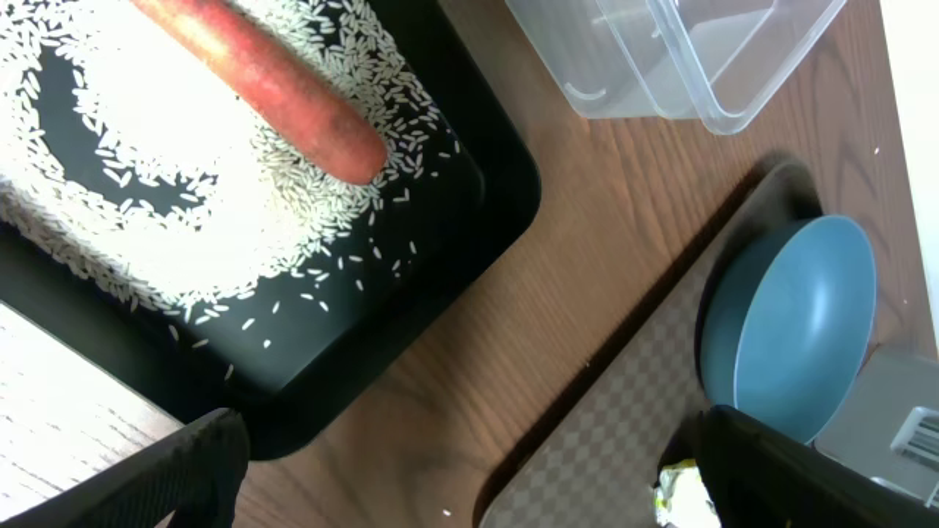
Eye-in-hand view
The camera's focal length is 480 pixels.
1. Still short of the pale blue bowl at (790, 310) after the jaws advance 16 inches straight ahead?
No
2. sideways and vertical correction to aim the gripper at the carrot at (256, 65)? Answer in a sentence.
It needs 3.2 inches left and 2.4 inches up.
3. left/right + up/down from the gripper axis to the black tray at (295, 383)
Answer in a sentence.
Shift 3.4 inches left and 3.2 inches down.
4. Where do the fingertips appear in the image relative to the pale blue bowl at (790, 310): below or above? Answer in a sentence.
In the image, the fingertips are below the pale blue bowl at (790, 310).
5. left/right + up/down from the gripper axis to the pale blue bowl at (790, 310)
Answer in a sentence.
Shift 11.3 inches right and 6.0 inches down.
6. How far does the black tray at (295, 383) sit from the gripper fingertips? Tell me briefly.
Around 6.4 inches to the black tray at (295, 383).
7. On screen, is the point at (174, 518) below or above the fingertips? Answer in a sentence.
In the 2D image, the point at (174, 518) is below the fingertips.
